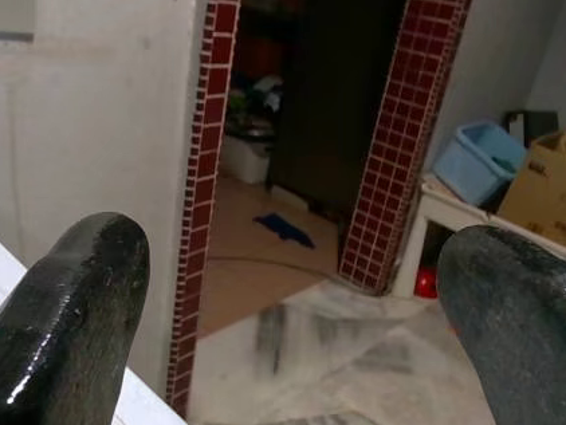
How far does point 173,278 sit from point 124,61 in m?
0.43

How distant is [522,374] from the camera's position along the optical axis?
0.08 meters

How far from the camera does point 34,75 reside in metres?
0.73

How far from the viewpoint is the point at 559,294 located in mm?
74

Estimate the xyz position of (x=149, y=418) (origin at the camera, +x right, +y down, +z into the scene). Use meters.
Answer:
(-0.070, 0.107, 0.281)

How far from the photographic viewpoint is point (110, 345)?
78mm

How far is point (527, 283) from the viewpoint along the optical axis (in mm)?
77

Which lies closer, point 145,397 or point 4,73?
point 145,397

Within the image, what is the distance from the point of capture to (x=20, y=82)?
0.72m

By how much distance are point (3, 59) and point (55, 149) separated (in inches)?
5.93

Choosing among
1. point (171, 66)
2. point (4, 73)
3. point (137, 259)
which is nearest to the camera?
point (137, 259)

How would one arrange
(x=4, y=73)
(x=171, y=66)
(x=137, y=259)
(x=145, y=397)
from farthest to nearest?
(x=171, y=66) > (x=4, y=73) > (x=145, y=397) > (x=137, y=259)

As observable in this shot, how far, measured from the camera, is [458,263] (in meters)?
0.10

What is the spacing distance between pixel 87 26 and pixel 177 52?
16.3 cm

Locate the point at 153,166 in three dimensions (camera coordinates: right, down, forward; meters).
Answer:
(-0.227, -0.079, 0.936)

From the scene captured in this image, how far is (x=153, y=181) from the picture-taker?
948 mm

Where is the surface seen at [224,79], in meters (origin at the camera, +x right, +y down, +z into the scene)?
(-0.103, -0.229, 0.930)

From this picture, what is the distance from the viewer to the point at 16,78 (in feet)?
2.36

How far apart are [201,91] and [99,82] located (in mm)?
173

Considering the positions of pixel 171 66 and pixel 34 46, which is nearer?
pixel 34 46

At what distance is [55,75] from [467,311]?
0.78 metres

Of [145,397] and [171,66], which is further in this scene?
[171,66]
